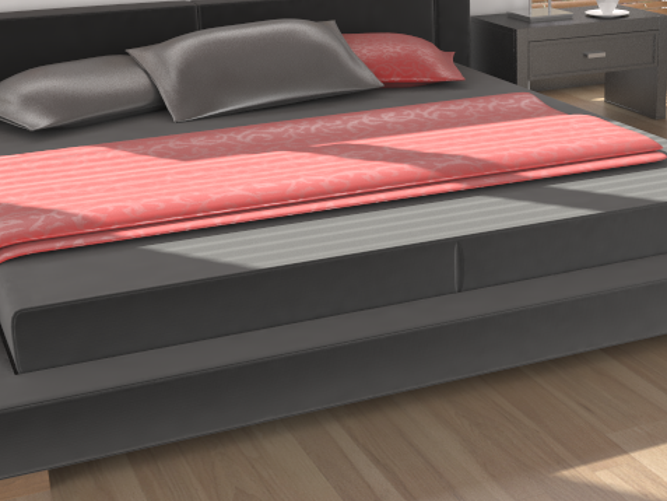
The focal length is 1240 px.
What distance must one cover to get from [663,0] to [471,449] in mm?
3917

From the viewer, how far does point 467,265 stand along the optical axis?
270 centimetres

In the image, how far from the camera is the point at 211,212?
2828 mm

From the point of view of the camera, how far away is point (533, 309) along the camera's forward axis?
261cm

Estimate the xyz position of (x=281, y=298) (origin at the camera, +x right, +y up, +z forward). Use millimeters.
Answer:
(-104, -99, 2564)

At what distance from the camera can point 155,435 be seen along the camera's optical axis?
2388 mm

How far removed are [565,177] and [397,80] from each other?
1.21 m

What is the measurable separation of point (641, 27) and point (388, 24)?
1017mm

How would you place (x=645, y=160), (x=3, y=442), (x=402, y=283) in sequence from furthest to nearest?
(x=645, y=160) → (x=402, y=283) → (x=3, y=442)

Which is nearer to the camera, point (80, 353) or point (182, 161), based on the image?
point (80, 353)

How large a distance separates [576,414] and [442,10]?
8.59 ft

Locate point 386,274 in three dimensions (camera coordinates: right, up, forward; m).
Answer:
(0.11, -0.05, 2.63)

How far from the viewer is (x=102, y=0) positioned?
4550 millimetres

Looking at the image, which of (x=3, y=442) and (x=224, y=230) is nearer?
(x=3, y=442)

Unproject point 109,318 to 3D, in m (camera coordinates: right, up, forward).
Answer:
(-0.43, -0.13, 2.45)

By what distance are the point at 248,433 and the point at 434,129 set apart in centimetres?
130

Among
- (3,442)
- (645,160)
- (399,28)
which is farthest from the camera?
(399,28)

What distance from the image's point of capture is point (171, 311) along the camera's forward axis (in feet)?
8.17

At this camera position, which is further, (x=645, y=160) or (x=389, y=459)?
(x=645, y=160)

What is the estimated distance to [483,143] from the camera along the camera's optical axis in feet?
10.7

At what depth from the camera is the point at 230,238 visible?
2.74 metres

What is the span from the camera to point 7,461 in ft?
7.54

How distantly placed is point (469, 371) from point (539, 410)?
0.17 metres
